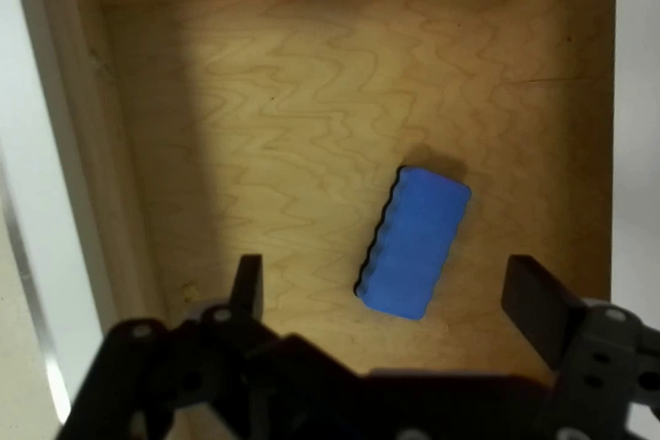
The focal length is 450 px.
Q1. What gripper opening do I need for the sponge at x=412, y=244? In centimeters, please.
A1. 5.6 cm

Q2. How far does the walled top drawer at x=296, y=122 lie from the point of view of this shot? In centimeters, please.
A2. 31.1 cm

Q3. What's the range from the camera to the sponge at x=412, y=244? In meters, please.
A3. 0.323 m

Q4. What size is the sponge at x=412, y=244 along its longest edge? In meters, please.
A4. 0.107 m

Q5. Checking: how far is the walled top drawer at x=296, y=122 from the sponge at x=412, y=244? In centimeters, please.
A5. 12.0 cm

